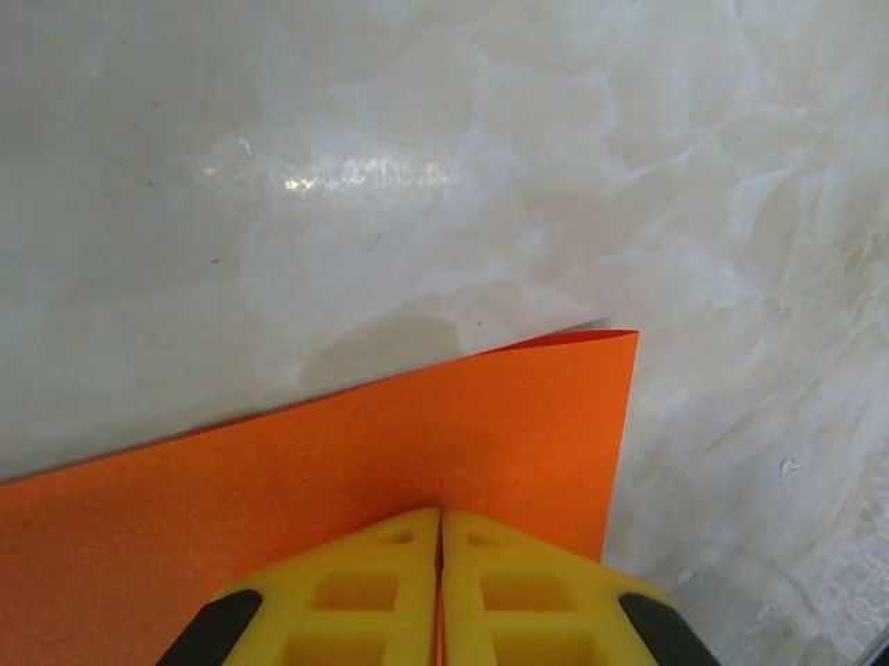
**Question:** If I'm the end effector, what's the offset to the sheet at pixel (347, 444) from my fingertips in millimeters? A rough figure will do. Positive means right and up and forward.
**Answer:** -13, 25, -7

